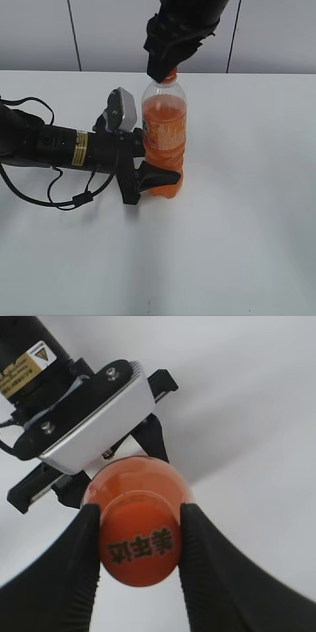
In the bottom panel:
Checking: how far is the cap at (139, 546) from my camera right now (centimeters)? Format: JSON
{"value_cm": 11}
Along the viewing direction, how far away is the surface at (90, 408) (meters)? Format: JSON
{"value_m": 0.17}
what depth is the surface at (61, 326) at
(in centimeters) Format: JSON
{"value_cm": 34}
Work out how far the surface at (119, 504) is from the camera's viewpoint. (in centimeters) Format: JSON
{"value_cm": 11}
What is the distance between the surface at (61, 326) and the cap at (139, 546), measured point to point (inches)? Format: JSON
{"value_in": 12}
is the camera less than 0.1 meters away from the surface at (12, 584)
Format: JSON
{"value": true}
